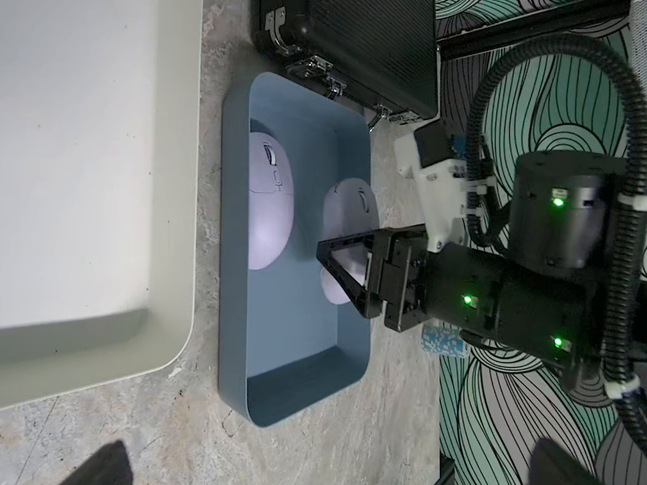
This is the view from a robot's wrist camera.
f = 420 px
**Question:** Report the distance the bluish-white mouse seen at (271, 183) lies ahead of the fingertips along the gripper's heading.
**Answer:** 25 cm.

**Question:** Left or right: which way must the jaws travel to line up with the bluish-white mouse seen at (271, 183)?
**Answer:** Left.

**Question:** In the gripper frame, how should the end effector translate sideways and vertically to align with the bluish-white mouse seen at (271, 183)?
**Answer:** 5 cm to the left, then 4 cm down.

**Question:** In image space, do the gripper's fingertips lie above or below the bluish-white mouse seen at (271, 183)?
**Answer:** Below.

